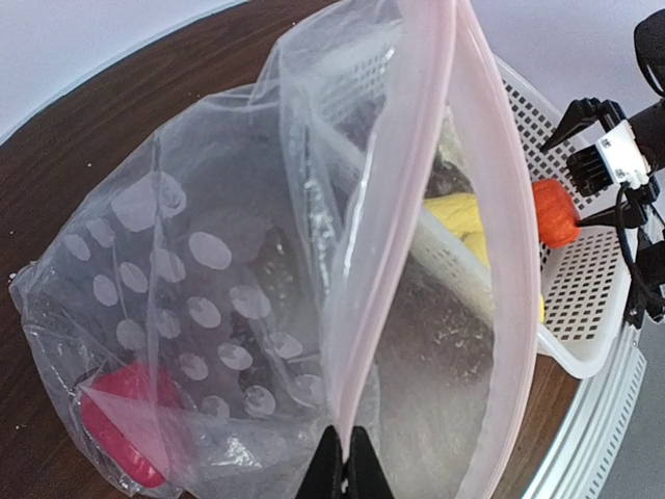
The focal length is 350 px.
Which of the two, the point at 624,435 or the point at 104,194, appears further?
the point at 624,435

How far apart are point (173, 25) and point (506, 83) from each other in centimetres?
45.6

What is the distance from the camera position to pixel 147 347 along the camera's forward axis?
0.238 m

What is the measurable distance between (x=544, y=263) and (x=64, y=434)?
52.9 centimetres

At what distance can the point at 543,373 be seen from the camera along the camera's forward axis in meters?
0.329

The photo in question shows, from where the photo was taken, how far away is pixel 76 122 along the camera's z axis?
0.301 m

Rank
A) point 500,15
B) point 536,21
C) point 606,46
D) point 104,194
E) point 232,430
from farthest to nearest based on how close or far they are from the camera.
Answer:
point 500,15 → point 536,21 → point 606,46 → point 104,194 → point 232,430

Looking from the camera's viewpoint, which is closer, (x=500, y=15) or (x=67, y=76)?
(x=67, y=76)

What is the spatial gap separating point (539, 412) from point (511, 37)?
61.1cm

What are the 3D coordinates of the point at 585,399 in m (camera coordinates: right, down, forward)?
(0.298, 0.170, 0.331)

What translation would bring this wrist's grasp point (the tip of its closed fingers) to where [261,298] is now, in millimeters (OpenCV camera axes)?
(-63, -23, 170)

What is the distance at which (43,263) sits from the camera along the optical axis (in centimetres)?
23.7

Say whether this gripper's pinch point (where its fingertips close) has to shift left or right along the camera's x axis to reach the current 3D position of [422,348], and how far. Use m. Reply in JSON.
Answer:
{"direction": "right", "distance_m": 0.070}

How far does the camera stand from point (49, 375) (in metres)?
0.205

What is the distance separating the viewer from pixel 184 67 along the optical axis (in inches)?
14.10

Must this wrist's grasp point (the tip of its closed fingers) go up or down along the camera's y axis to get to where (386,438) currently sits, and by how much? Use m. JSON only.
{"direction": "down", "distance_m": 0.097}

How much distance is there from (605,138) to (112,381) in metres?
0.420

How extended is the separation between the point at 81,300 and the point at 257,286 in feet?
0.504

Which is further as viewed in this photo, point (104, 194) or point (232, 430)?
point (104, 194)

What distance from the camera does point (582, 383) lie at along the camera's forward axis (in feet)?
1.110

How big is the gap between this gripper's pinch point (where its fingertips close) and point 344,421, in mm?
15

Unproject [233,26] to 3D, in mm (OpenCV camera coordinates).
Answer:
(-152, -330, 402)

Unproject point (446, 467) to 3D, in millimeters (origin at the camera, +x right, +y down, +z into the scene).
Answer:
(94, 185, 265)

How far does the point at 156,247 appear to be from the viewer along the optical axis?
10.21 inches

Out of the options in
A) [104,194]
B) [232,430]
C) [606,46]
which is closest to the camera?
[232,430]

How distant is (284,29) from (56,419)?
534 millimetres

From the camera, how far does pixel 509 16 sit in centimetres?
47.4
